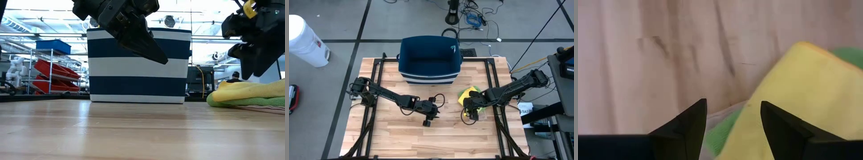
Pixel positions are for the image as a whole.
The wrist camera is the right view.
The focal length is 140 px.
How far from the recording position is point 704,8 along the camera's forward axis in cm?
18.1

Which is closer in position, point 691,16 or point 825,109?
point 825,109

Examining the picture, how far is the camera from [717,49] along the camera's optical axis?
18.1cm

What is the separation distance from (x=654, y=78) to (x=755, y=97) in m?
0.130

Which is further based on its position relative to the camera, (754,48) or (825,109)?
(754,48)

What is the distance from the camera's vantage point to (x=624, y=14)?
0.619 feet

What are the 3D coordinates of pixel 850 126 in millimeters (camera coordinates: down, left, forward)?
(42, -118, 131)

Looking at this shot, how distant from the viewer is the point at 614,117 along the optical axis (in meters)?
0.192

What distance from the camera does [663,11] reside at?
0.606 feet

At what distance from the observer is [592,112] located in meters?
0.194

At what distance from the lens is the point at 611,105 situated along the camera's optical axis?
192 millimetres

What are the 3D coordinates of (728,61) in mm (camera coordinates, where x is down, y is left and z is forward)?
(-24, -8, 180)

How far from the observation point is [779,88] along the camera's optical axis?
140 millimetres

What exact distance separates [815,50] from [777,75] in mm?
43

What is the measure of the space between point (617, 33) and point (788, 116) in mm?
224

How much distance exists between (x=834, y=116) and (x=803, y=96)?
0.033 m
